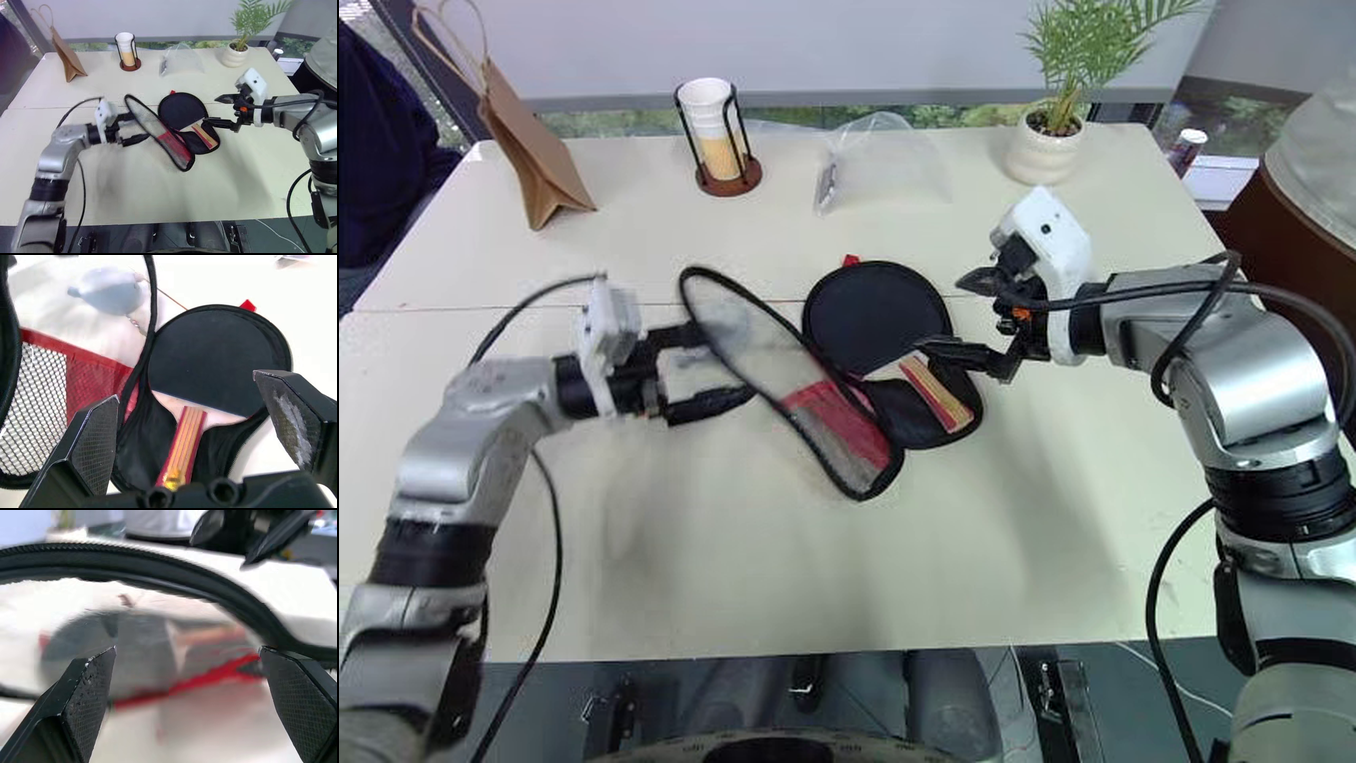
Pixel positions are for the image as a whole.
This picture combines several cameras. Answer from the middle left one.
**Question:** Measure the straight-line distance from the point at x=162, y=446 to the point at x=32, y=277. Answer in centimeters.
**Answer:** Roughly 33.8cm

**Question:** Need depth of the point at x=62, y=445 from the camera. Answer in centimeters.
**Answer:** Roughly 6.5cm

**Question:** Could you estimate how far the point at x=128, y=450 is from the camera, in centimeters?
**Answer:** Roughly 20.0cm

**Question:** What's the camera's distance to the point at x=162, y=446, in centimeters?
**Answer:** Roughly 20.5cm

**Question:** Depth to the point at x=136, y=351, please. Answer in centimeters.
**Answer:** Roughly 26.5cm

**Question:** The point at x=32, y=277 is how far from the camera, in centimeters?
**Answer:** Roughly 33.1cm

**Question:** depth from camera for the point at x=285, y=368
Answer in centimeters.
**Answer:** Roughly 22.3cm

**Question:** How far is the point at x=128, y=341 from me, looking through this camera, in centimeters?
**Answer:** Roughly 27.3cm

